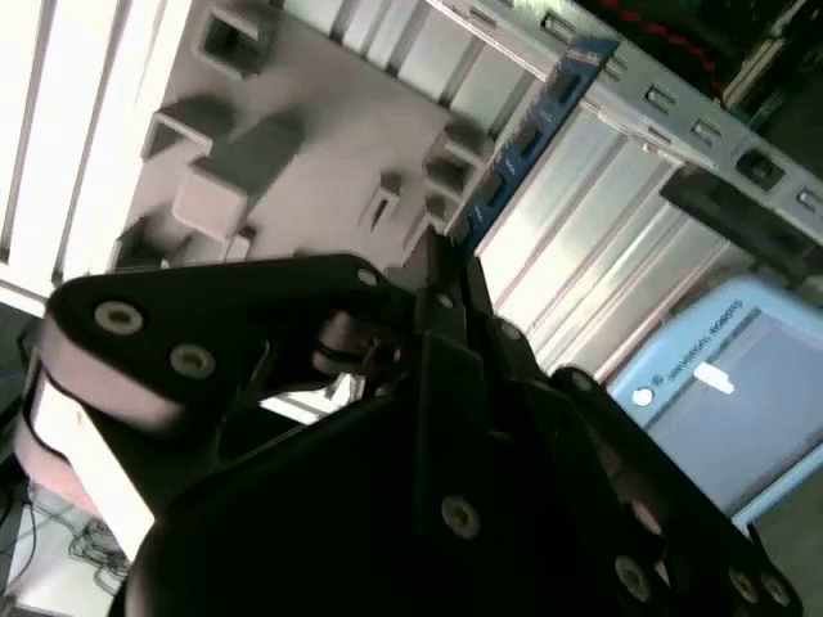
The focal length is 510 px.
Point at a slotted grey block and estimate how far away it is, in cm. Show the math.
Location: (198, 118)
Endpoints: (148, 129), (232, 122)
Size in pixels = sqrt((232 - 148)^2 + (129 - 122)^2) = 84 px
True size ≈ 5.2 cm
Depth = focal length * true size / size in pixels = 510 * 5.2 / 84 = 31.6 cm
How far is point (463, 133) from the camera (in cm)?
33.5
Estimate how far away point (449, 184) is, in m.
0.34
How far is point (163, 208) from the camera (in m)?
0.37
